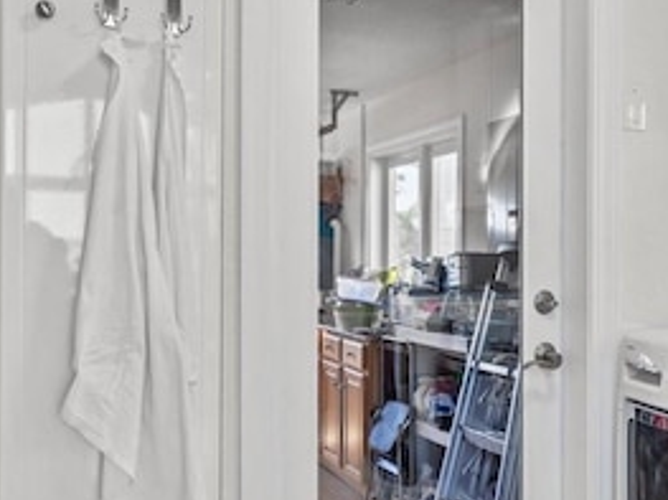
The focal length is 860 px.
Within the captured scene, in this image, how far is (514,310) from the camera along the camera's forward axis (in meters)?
2.26

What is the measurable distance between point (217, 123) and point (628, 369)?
1135 mm

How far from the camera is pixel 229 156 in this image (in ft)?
6.00

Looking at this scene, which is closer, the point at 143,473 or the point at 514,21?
the point at 143,473

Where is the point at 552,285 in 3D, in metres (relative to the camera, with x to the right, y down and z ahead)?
(0.59, 0.10, 2.25)

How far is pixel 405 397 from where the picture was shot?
86.4 inches

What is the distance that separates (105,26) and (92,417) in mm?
727

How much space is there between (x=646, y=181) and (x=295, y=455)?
114 centimetres

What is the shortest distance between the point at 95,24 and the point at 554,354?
135 centimetres

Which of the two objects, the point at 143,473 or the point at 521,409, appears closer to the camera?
the point at 143,473

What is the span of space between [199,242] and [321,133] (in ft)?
1.48

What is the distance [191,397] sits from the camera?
1713 mm

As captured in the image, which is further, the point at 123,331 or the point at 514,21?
the point at 514,21

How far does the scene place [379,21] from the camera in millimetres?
2122

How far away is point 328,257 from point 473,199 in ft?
1.42

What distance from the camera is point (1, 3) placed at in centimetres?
167

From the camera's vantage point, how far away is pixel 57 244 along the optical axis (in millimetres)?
1688

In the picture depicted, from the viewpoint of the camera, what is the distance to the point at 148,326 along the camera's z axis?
66.6 inches

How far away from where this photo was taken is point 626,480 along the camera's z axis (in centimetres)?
206

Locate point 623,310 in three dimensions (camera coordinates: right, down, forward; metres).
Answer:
(0.76, 0.16, 2.17)

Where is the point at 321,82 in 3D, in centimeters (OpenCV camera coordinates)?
(-2, -39, 206)
